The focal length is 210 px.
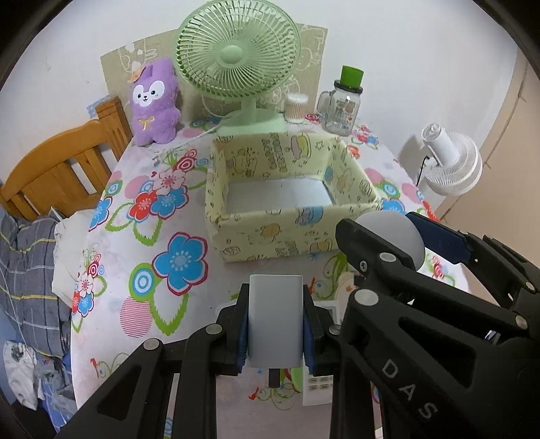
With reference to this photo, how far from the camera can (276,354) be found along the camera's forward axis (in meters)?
0.080

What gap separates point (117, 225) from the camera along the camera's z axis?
0.956 ft

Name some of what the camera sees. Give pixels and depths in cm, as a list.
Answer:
- white charger block [275,321]: 8.6 cm
- tabletop [142,257]: 26.5 cm

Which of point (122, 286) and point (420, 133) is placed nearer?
point (122, 286)

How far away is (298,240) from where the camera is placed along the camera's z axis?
0.238 meters

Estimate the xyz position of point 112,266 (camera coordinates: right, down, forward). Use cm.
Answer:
(-24.9, 4.8, 25.0)

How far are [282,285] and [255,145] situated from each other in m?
0.247

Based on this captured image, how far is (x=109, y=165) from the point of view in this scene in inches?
20.28

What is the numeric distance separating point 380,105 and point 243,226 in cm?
67.7

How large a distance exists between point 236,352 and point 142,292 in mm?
240

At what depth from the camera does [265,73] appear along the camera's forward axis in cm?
26.2

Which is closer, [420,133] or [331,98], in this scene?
[331,98]

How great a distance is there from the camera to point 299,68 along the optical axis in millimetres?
419

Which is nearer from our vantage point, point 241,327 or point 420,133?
point 241,327

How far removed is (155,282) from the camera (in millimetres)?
247

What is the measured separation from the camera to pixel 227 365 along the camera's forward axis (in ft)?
0.202

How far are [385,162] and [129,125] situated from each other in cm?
70.8

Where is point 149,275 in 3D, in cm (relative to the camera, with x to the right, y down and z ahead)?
(-17.3, 5.5, 25.1)
